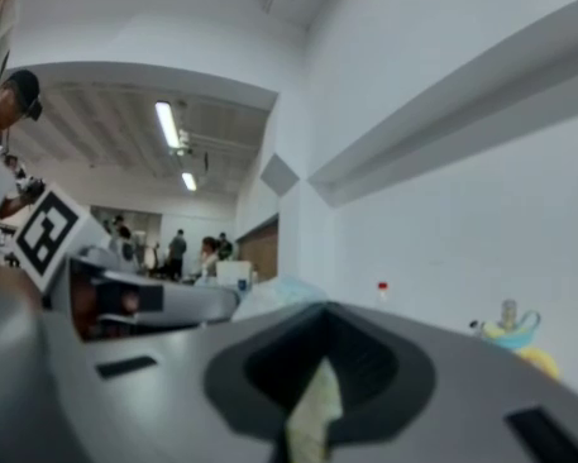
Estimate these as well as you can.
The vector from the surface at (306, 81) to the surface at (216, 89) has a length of 0.62 m.
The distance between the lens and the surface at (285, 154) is 0.98 m.
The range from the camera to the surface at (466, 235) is 0.37 m.
